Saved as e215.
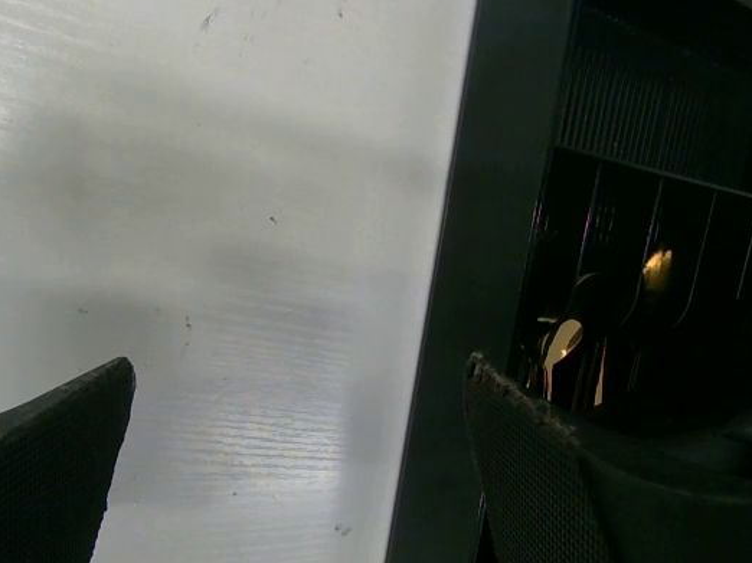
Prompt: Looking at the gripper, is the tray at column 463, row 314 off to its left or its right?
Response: right

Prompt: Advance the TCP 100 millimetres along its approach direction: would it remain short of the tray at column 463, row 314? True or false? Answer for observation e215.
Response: false

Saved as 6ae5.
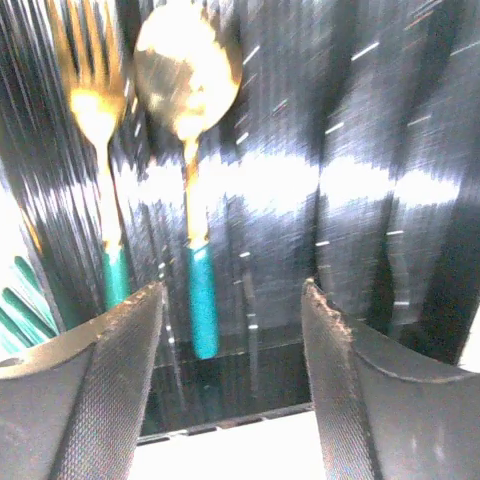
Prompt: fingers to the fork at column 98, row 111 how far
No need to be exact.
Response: roughly 88 millimetres

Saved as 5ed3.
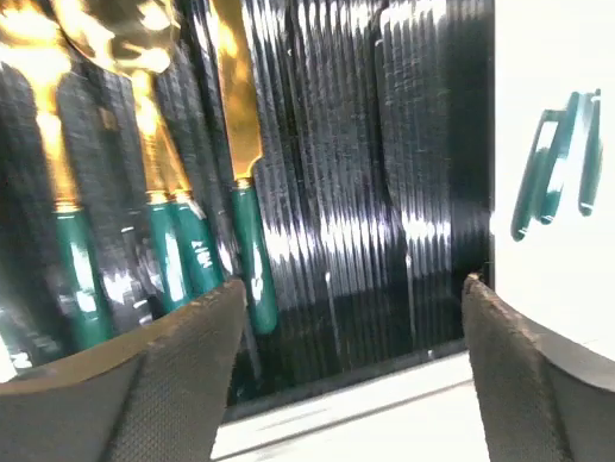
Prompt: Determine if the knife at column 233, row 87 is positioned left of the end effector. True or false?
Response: true

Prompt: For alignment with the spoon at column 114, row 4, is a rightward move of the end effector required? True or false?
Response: false

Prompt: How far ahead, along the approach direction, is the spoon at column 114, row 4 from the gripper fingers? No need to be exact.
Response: roughly 91 millimetres

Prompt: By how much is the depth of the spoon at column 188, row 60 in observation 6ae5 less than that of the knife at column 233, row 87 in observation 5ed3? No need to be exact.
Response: 65 millimetres

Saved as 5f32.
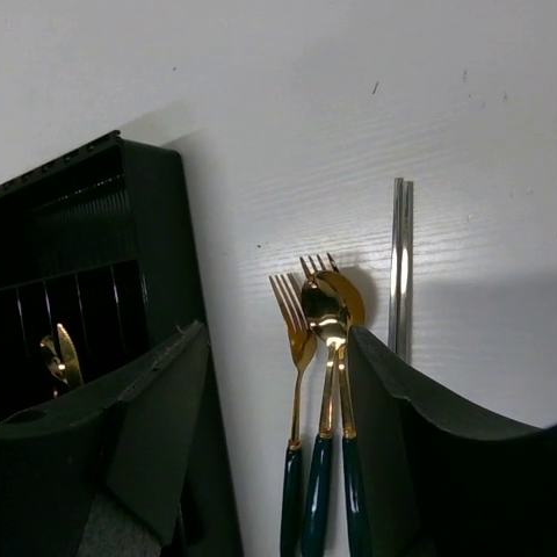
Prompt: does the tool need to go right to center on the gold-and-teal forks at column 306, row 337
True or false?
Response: true

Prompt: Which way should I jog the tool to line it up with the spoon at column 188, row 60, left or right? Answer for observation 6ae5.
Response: left

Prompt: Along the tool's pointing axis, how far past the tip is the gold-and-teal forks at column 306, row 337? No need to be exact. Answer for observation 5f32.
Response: roughly 67 millimetres

